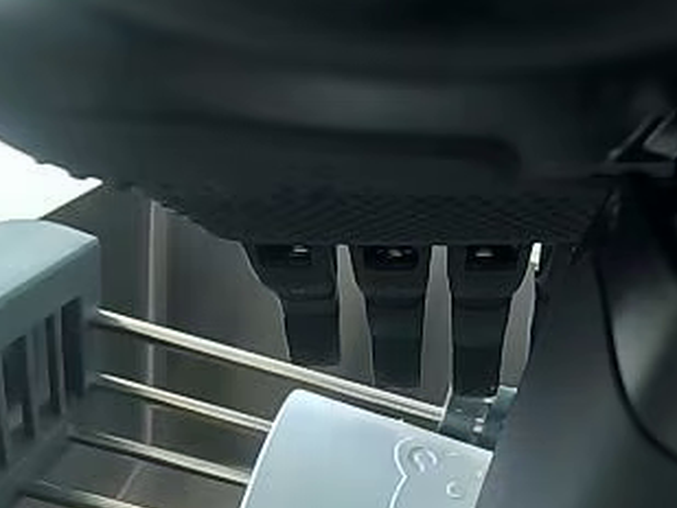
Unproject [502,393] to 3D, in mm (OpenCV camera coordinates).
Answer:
(54, 46, 210)

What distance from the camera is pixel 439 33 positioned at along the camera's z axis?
0.166 feet

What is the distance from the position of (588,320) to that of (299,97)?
0.03 meters

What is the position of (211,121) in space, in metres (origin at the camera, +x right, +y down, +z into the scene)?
(-0.010, -0.011, 0.060)

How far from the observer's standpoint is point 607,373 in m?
0.06

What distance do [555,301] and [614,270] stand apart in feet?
0.04

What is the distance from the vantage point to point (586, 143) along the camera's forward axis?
0.06 m

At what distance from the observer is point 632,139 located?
0.05 metres

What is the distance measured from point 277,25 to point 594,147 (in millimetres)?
27

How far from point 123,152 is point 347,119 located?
0.02 meters

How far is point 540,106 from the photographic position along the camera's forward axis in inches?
2.08

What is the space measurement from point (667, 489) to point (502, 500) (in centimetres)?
2.4

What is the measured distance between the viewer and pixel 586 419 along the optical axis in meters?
0.06

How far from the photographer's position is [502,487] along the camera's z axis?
0.245 ft

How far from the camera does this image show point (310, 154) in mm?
62

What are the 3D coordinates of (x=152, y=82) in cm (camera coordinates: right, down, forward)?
(-1.4, -1.3, 5.7)

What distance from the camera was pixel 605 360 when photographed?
58 millimetres

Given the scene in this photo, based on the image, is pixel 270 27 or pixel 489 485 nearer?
pixel 270 27
